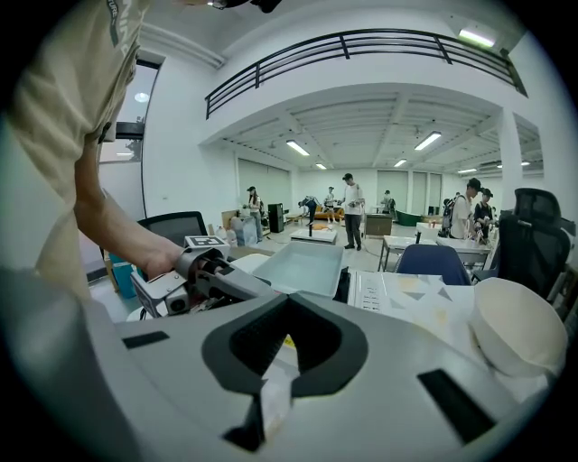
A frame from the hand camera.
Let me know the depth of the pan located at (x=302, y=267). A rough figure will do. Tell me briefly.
The pan located at (x=302, y=267) lies at roughly 0.3 m from the camera.
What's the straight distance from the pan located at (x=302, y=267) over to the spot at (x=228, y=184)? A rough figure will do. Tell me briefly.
Between the pan located at (x=302, y=267) and the spot at (x=228, y=184), the distance is 3.7 m.
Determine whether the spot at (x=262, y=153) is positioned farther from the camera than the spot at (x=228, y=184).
Yep
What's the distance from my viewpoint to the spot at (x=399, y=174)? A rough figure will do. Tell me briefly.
Seen from the camera, the spot at (x=399, y=174) lies at a depth of 4.5 m.
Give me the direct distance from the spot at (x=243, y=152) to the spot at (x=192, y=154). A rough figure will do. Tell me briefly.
Measured point to point, the spot at (x=243, y=152) and the spot at (x=192, y=154) are 1.6 m apart.
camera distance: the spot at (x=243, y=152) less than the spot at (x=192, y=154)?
Nope
